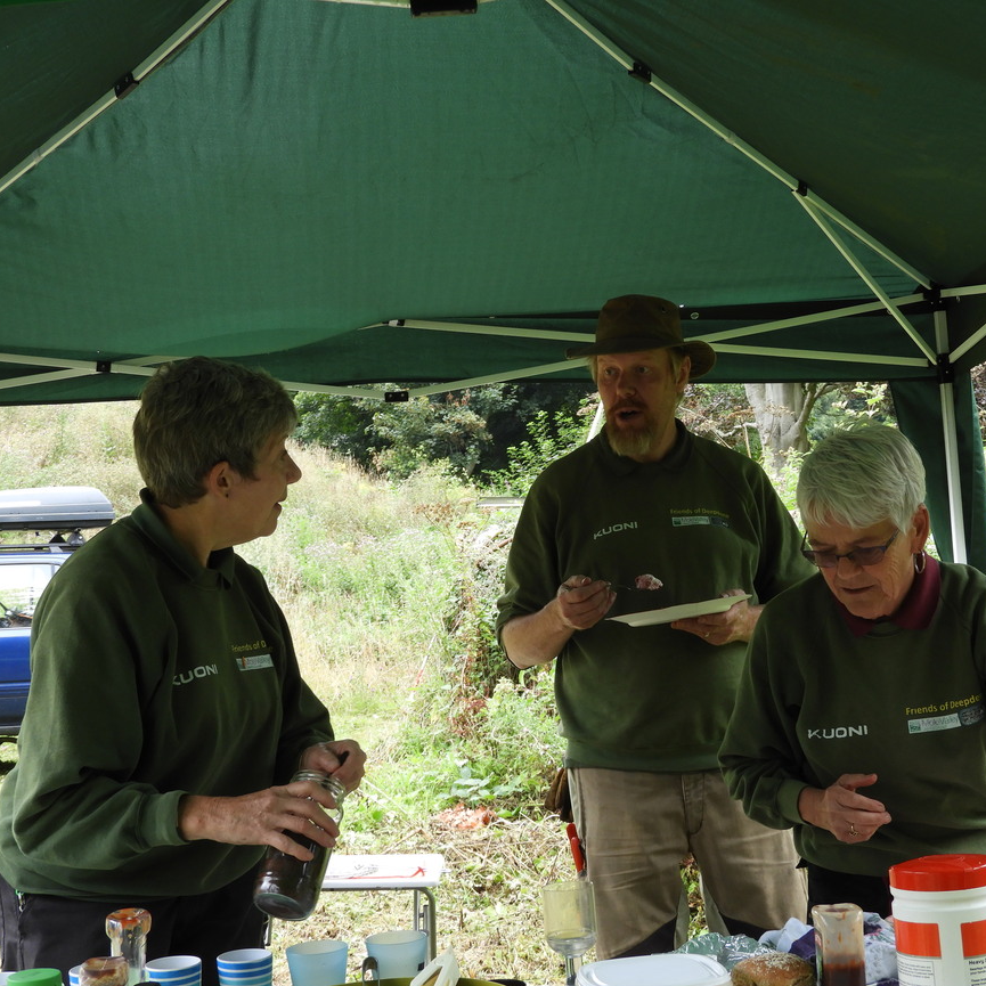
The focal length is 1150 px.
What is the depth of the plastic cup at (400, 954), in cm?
154.1
